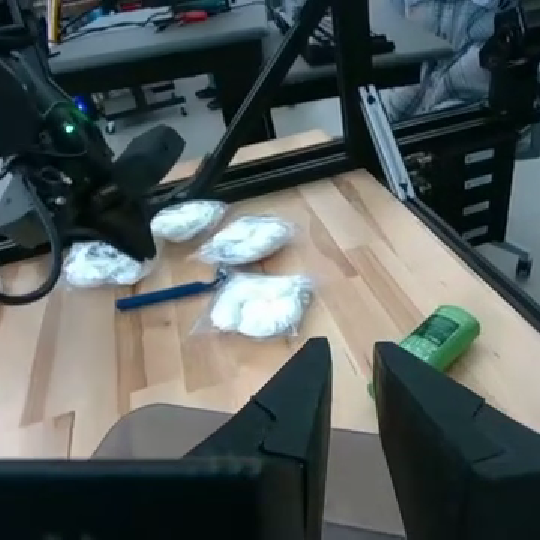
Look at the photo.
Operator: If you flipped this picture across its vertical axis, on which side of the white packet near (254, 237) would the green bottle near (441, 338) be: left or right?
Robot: left
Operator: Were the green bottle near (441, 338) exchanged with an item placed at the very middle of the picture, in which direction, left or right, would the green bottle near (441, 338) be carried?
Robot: left
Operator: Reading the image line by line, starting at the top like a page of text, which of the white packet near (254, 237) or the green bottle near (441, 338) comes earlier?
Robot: the white packet
